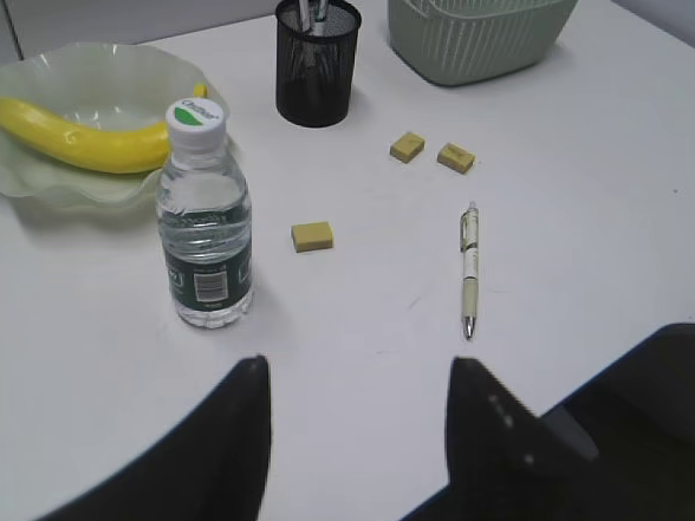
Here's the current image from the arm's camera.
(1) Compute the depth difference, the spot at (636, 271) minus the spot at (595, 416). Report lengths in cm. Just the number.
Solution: -68.7
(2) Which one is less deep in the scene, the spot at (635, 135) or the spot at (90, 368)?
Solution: spot at (90, 368)
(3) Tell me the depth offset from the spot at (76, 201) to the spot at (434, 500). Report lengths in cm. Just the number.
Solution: -10.0
